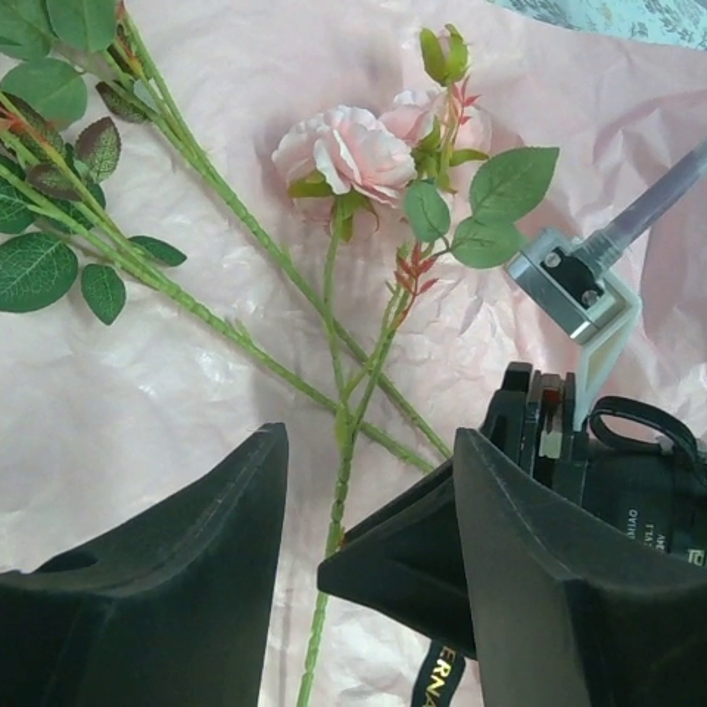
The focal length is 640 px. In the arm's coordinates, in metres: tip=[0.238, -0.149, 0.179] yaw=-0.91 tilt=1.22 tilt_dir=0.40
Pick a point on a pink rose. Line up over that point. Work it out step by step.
Pink rose: at (342, 146)
Where the gripper would land: (161, 481)
Offset right in the image ≈ 0.061 m
Offset up in the image ≈ 0.167 m
Image right, in the arm's axes = (cos(yaw), sin(yaw)) = (cos(-0.91), sin(-0.91)) = (0.614, -0.790)
Image up, in the arm's axes = (-sin(yaw), cos(yaw)) = (0.790, 0.614)
Move = offset right × image right + offset up × image up = 0.061 × (0.614, -0.790) + 0.167 × (0.790, 0.614) = (0.169, 0.054) m
New position = tip + move = (0.238, -0.149) + (0.169, 0.054) = (0.407, -0.095) m
Length of the move = √(0.169² + 0.054²) = 0.177 m
Lined up before moving (within 0.02 m)? 0.177 ≥ 0.02, so no
